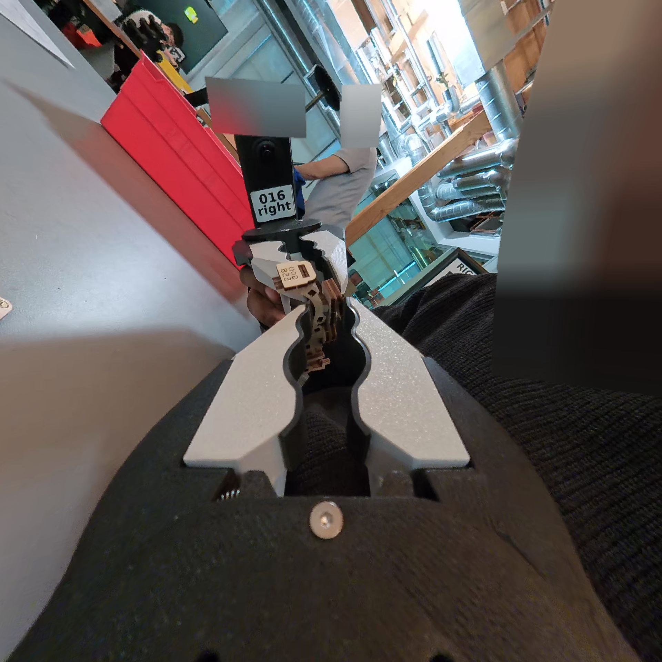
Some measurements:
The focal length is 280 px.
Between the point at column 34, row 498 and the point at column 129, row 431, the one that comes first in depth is the point at column 34, row 498.
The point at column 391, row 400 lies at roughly 79 mm from the camera.
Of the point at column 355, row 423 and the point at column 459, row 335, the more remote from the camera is the point at column 459, row 335.
